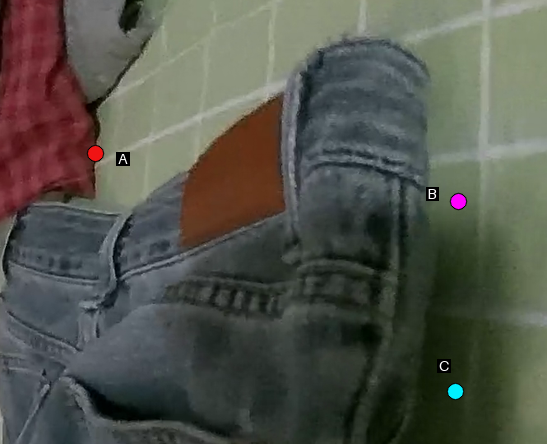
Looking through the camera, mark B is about 0.14 meters away.
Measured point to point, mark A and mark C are 0.27 meters apart.
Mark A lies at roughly 0.34 meters from the camera.
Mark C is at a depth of 0.13 meters.
